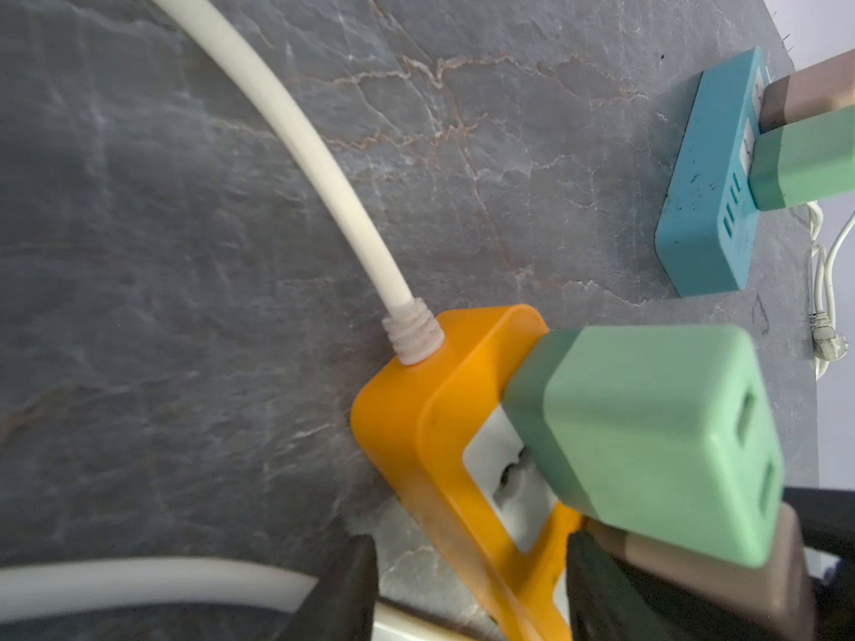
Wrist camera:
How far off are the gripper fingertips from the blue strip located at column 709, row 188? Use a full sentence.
Measured from the fingertips, the blue strip located at column 709, row 188 is 0.211 metres away.
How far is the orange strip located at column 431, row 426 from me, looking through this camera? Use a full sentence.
The distance between the lens and the orange strip located at column 431, row 426 is 0.082 metres.
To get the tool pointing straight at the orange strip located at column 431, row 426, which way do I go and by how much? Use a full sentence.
To face the orange strip located at column 431, row 426 head-on, the hand should translate 0.006 metres left and 0.035 metres up.
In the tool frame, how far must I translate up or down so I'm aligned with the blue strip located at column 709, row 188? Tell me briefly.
You'd move 0.057 metres up.
